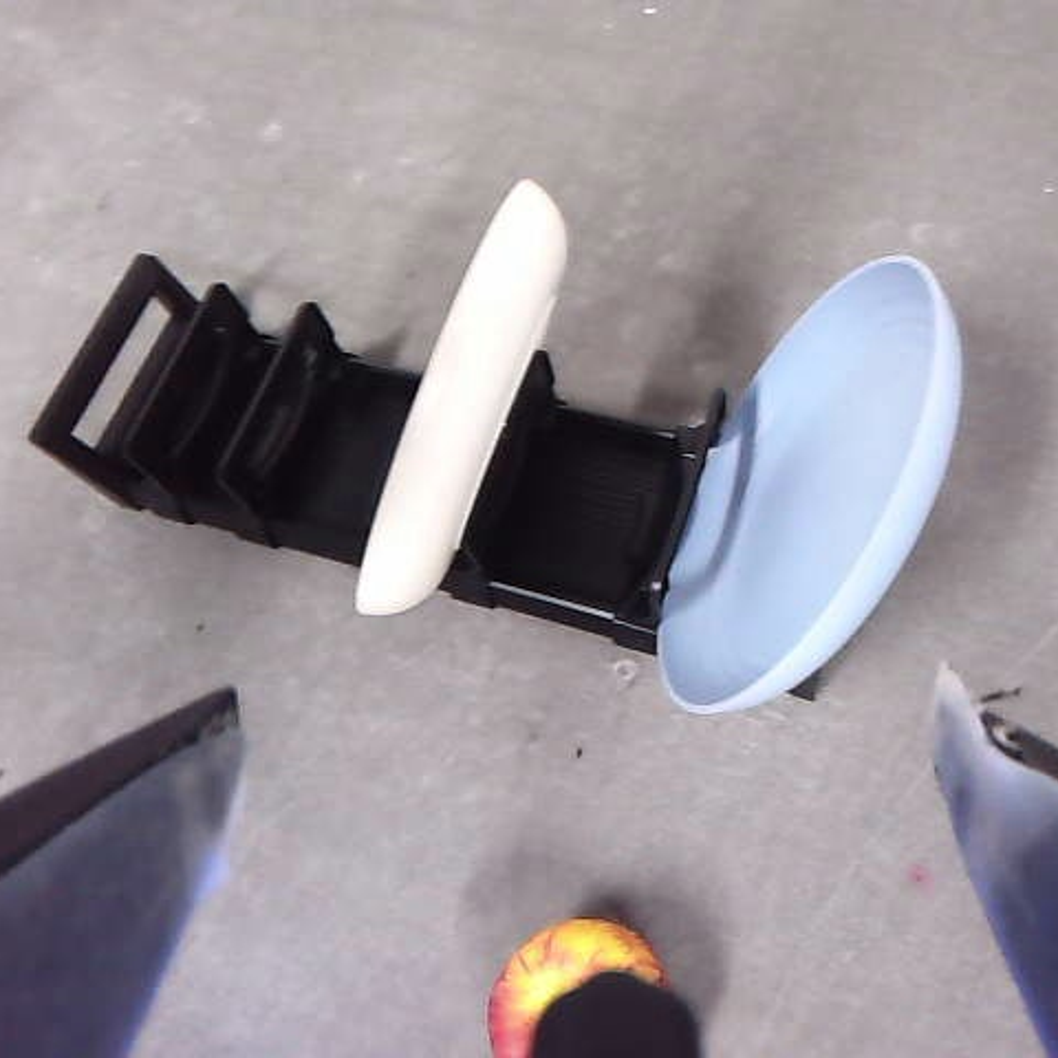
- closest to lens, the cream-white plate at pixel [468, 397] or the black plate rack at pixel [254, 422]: cream-white plate
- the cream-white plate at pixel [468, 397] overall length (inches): 7.0
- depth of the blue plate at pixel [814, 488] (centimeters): 43.3
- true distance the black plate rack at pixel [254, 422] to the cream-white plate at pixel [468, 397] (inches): 8.2
